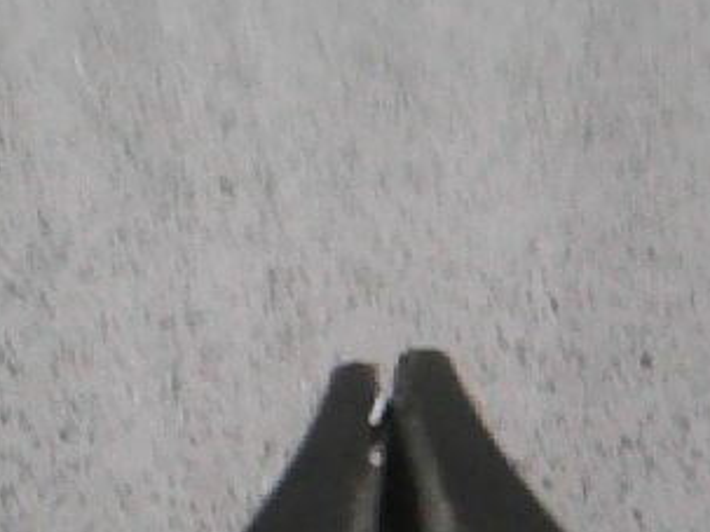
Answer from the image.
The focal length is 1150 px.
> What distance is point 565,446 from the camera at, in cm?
26.5 cm
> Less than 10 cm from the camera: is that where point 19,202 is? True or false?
false
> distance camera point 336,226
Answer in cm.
31.7 cm
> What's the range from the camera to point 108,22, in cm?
39.3 cm
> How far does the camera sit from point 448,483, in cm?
8.9 cm
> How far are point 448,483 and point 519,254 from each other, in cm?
22.2 cm
